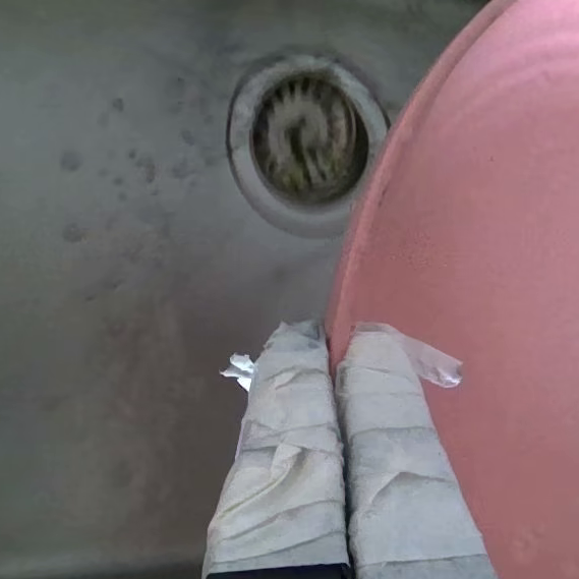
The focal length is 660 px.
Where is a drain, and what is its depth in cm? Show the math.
Location: (306, 118)
Endpoints: (264, 217), (334, 60)
Apparent size = sqrt((334 - 264)^2 + (217 - 60)^2) = 172 px
True size ≈ 11.7 cm
Depth = focal length * true size / apparent size = 660 * 11.7 / 172 = 44.9 cm
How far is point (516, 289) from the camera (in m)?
0.169
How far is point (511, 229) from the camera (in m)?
0.164
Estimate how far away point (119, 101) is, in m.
0.389
